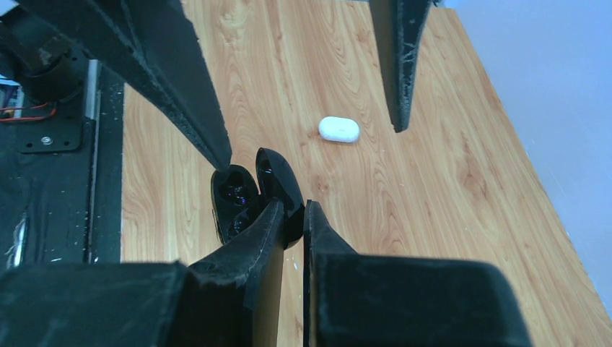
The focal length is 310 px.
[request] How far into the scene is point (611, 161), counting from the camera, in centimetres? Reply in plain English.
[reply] The distance between the lens and point (611, 161) is 47.7 centimetres.
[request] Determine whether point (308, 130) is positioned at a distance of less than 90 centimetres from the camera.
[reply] Yes
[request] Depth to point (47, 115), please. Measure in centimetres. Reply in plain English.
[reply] The z-distance from the camera to point (47, 115) is 41.0 centimetres.
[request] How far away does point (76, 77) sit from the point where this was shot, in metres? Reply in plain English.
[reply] Measured from the camera, point (76, 77) is 0.430 metres away.
